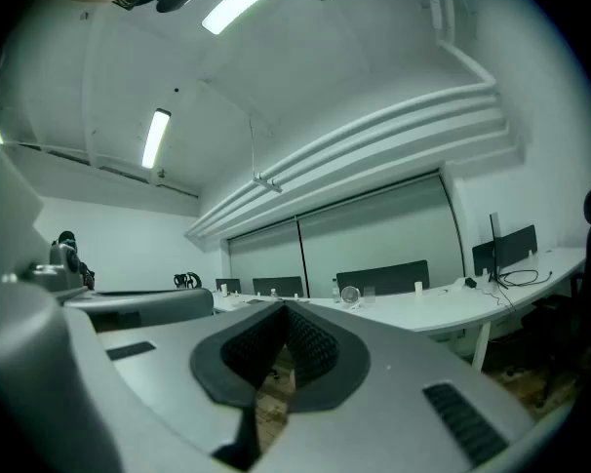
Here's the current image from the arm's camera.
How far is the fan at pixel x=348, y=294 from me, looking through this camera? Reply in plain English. The range from the camera to the fan at pixel x=348, y=294 is 1081 mm.
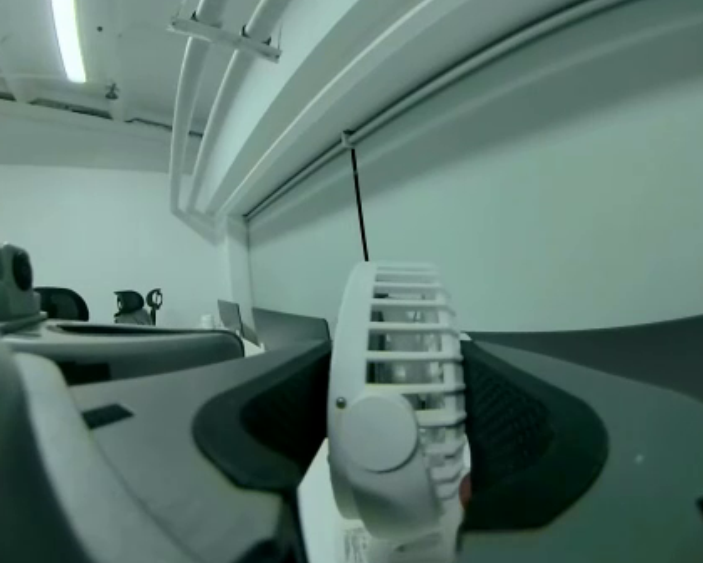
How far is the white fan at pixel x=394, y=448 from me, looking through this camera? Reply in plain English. The range from the camera to the white fan at pixel x=394, y=448 is 76 mm.
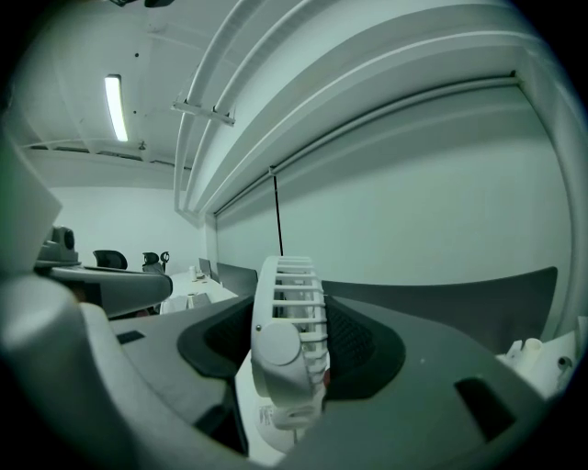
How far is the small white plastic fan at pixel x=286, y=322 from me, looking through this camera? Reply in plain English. The range from the camera to the small white plastic fan at pixel x=286, y=322 is 71 mm.
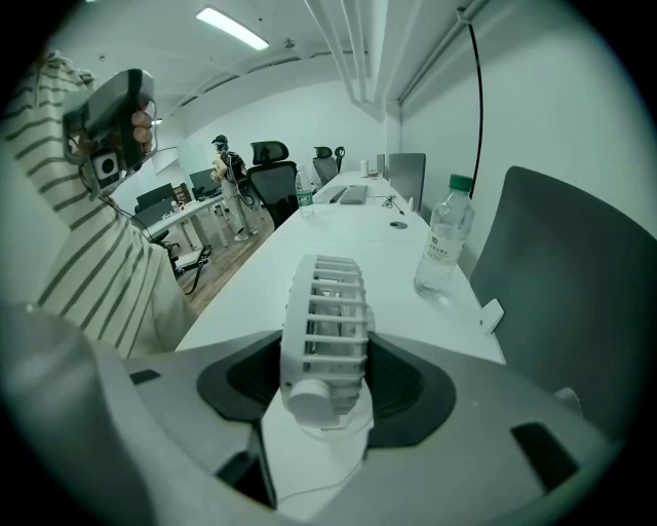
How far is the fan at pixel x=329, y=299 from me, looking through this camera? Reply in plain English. The range from the camera to the fan at pixel x=329, y=299 is 91 mm.
